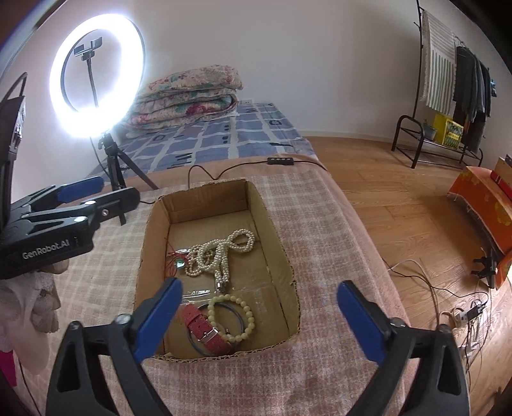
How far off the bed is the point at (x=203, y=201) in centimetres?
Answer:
3.7
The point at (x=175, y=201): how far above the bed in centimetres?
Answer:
4.9
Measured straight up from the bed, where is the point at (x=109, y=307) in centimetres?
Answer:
0.0
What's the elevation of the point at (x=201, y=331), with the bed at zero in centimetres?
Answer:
6.2
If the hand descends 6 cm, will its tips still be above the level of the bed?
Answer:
yes
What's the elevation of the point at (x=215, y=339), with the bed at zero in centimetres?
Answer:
5.5
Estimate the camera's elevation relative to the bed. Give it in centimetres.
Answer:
23.8
